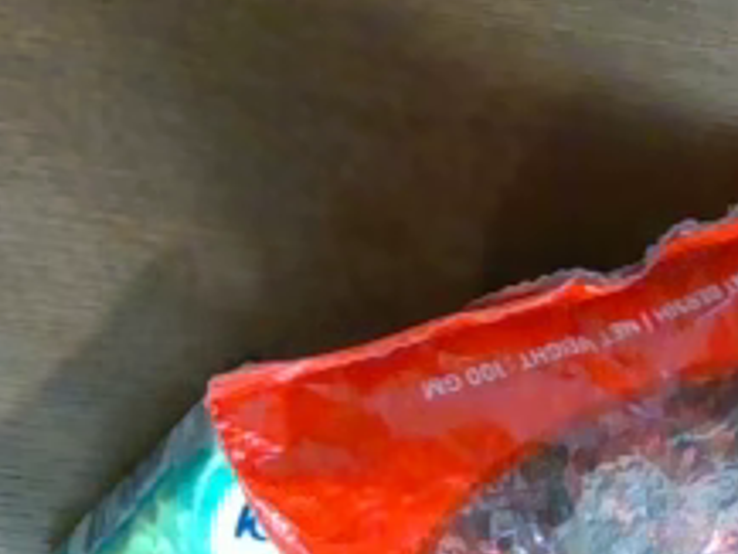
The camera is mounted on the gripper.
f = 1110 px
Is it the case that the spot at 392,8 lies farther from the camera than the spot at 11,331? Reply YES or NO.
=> NO
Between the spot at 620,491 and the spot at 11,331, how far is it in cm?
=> 11.7 cm
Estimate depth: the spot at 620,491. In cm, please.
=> 16.7 cm
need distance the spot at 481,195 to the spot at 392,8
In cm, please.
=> 3.7 cm
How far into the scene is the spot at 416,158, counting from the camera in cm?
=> 19.1 cm
